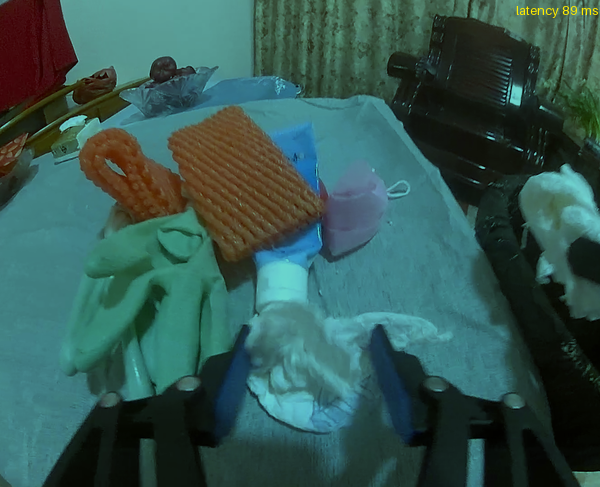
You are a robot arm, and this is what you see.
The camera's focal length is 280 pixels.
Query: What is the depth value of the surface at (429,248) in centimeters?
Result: Around 18.4 centimeters.
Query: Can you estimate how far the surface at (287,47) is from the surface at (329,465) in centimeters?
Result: Around 255.6 centimeters.
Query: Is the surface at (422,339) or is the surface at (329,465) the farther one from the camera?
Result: The surface at (422,339).
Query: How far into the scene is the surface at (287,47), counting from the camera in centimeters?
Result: Around 192.8 centimeters.
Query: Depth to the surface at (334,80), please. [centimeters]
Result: Around 195.0 centimeters.
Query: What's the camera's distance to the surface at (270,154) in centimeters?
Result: Around 17.5 centimeters.
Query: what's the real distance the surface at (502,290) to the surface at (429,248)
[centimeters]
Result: Around 6.2 centimeters.
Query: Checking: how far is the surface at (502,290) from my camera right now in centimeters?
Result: Around 14.1 centimeters.
